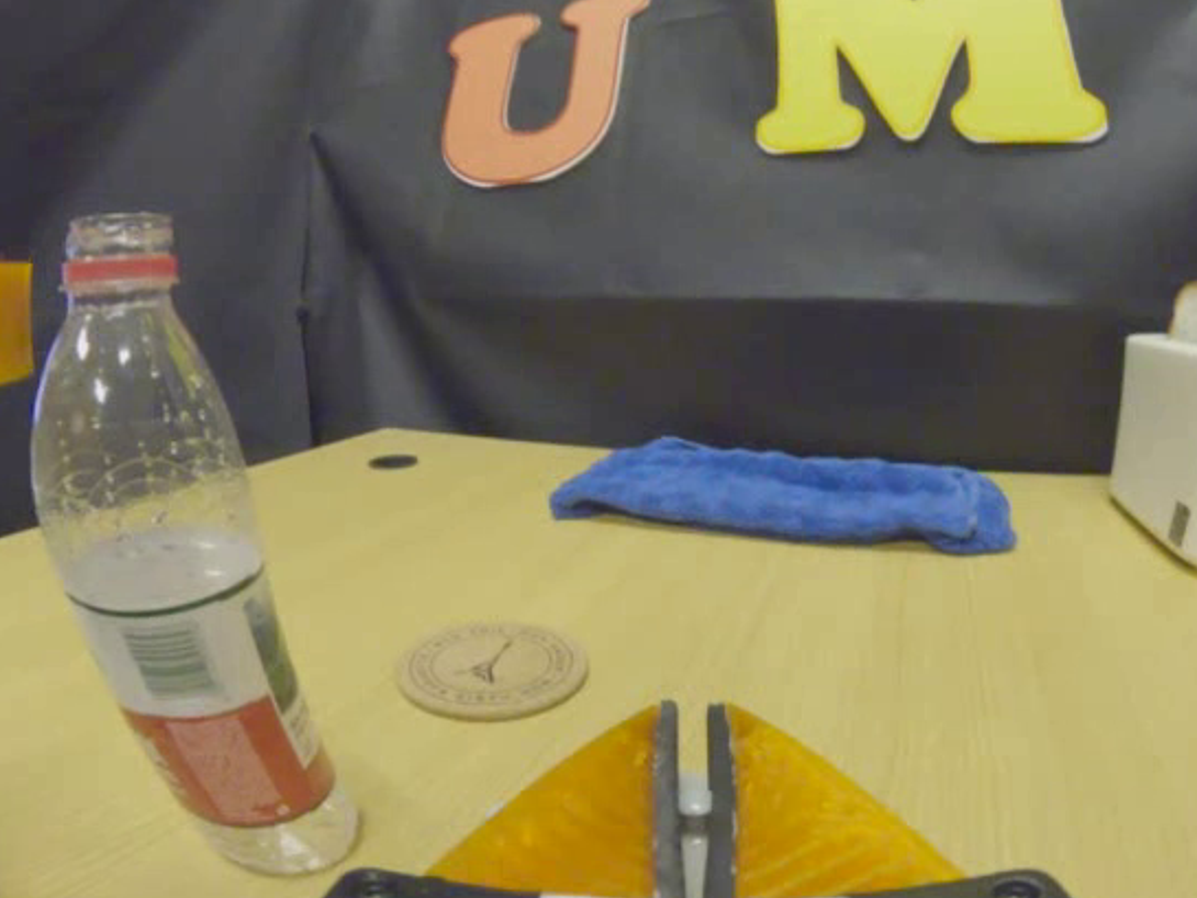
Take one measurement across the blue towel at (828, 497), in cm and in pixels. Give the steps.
Real size ≈ 36.0 cm
Opposite edges: (581, 474), (1009, 514)
Apparent size = √((1009 - 581)² + (514 - 474)²) = 430 px
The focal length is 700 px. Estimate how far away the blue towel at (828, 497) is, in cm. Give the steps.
Distance = focal length · real size / apparent size = 700 · 36.0 / 430 = 58.6 cm
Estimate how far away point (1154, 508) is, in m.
0.451
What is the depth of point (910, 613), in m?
0.373
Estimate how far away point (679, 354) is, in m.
0.754
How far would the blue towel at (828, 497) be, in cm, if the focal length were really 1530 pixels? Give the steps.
Distance = focal length · real size / apparent size = 1530 · 36.0 / 430 = 128.1 cm
